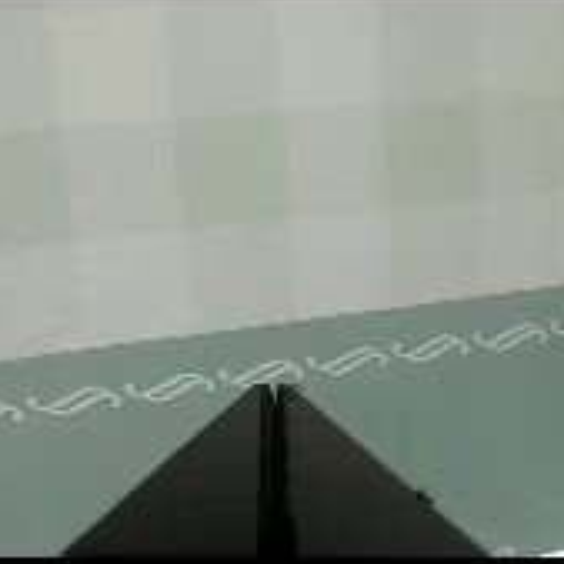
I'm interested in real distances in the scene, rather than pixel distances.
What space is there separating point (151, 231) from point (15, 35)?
0.079 metres

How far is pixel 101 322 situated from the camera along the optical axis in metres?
0.287

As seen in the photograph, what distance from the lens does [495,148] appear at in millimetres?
314

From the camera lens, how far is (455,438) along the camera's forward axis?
328mm

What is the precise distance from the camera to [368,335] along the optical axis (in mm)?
313

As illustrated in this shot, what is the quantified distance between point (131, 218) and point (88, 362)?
5.4cm

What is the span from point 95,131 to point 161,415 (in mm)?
105

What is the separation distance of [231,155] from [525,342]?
0.143 m

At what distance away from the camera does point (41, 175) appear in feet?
0.901

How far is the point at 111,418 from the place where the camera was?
0.960 ft

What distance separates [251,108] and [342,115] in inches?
1.34

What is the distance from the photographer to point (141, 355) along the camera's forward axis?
292 millimetres

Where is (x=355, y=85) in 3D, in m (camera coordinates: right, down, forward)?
(0.027, -0.073, 0.298)

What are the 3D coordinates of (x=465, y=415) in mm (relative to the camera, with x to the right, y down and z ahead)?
(75, 55, 327)

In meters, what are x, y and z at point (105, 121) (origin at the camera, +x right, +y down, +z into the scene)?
(-0.061, -0.055, 0.277)

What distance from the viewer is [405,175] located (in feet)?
1.007

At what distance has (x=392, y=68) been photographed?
0.300 m
